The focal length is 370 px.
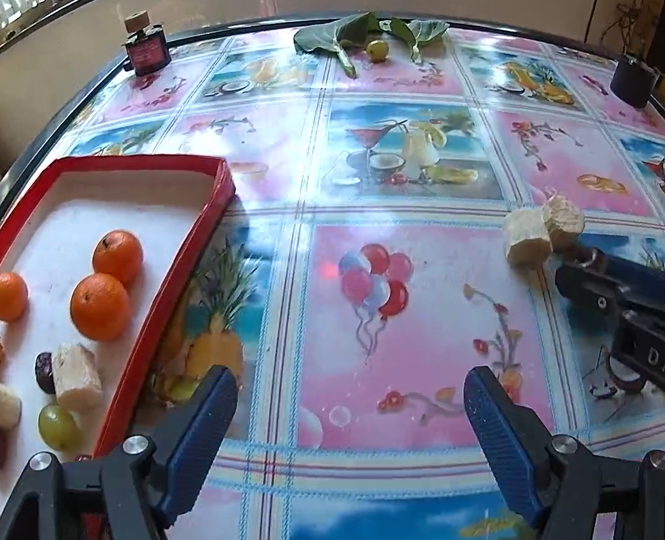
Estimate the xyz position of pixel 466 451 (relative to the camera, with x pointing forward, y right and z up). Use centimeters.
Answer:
(13.5, 5.6, -7.8)

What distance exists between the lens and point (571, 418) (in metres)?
0.14

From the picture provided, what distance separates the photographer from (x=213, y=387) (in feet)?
0.31

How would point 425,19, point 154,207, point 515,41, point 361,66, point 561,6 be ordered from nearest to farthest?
point 154,207 < point 361,66 < point 515,41 < point 425,19 < point 561,6

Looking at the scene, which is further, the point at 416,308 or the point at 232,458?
the point at 416,308

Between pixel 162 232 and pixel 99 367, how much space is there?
9.2 cm

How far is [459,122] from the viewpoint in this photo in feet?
0.87

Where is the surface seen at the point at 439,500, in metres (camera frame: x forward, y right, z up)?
(0.125, 0.043, -0.095)

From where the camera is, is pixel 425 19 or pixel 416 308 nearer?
pixel 416 308

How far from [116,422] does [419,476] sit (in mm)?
131

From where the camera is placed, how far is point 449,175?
0.23 metres

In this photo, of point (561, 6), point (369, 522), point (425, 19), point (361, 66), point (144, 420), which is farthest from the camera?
point (561, 6)

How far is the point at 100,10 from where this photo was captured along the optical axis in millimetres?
818

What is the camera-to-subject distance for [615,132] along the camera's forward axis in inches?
10.35

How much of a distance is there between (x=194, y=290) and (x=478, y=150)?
0.701 feet

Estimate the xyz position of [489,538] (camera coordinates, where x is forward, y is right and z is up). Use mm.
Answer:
(112, 64, -112)

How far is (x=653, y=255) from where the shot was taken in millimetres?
182

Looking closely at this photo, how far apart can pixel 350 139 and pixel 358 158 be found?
2.3cm

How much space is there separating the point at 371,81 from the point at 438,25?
6.32 inches

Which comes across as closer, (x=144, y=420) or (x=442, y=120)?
(x=144, y=420)

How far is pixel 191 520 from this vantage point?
0.12 meters

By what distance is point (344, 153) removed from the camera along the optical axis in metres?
0.25

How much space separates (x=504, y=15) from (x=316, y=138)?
1106 mm
